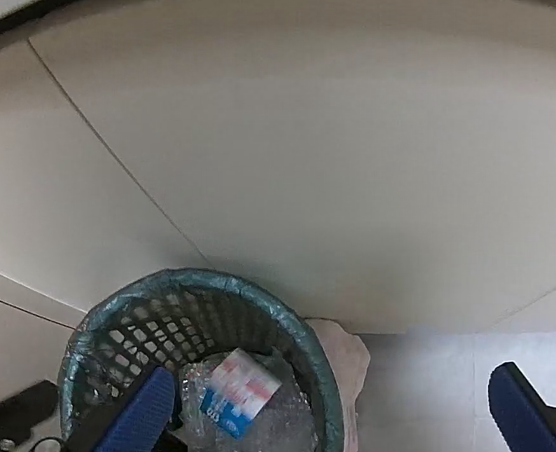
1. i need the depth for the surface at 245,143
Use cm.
19.5 centimetres
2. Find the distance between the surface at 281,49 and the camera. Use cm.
13.6 centimetres
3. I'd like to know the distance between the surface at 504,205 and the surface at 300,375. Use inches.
11.1 inches
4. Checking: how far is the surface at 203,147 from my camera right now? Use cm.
20.1 centimetres
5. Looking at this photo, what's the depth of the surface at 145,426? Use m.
0.089 metres
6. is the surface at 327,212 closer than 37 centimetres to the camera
Yes
